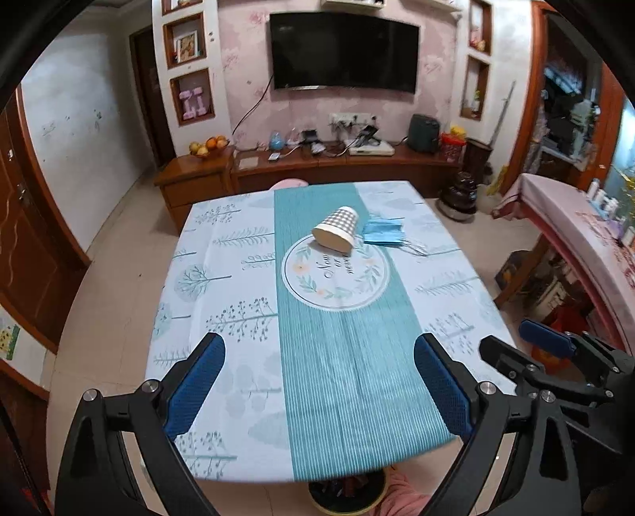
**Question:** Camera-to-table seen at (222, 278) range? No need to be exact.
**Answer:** approximately 45 cm

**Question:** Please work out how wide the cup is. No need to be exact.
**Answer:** approximately 7 cm

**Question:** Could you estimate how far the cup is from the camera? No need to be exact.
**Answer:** approximately 47 cm

